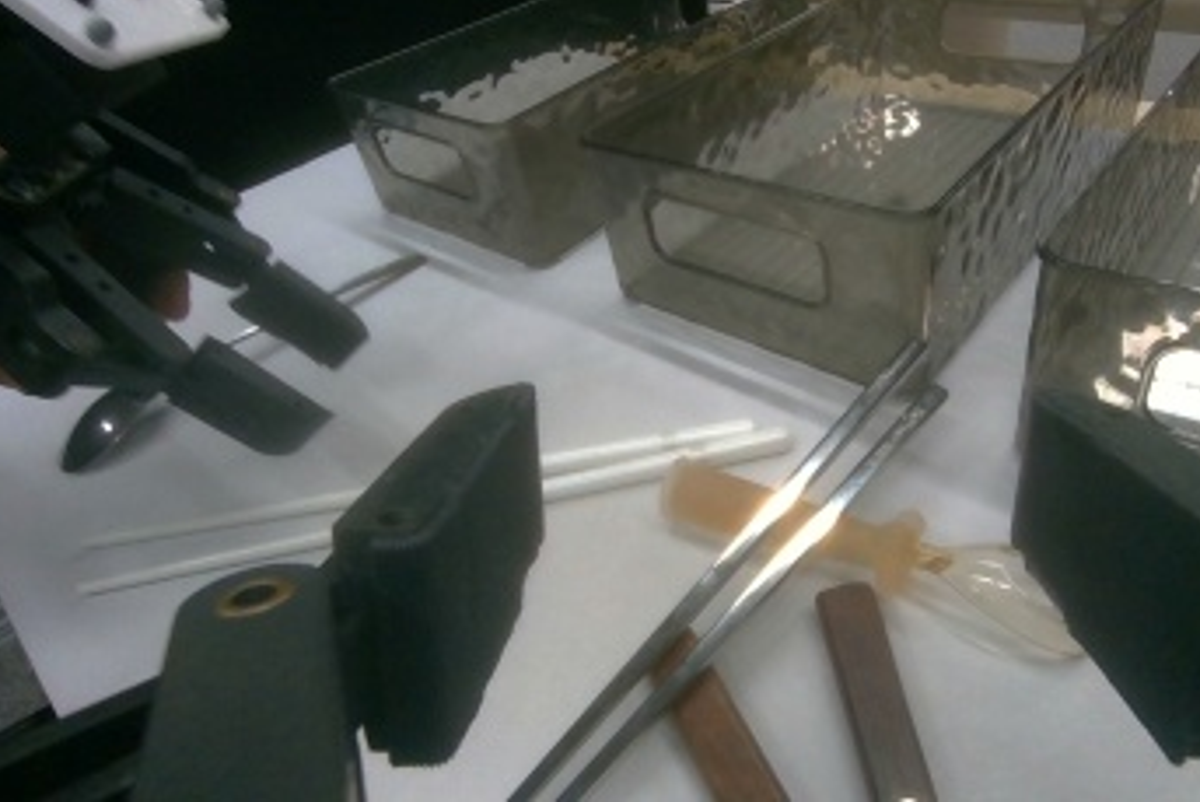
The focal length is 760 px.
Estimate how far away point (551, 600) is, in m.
0.231
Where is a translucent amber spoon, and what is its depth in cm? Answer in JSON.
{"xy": [711, 499], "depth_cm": 23.7}
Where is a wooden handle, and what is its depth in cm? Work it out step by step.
Position in the image: (855, 639)
Opposite edges: (847, 705), (900, 688)
Apparent size = sqrt((900 - 847)^2 + (705 - 688)^2) = 56 px
Actual size: about 1.4 cm
Depth = focal length * actual size / apparent size = 760 * 1.4 / 56 = 19.0 cm
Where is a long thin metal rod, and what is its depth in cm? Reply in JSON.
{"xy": [739, 551], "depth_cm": 22.0}
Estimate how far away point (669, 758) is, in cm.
19.1
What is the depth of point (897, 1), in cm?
44.7
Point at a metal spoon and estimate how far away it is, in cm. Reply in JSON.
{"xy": [99, 432], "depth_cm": 31.3}
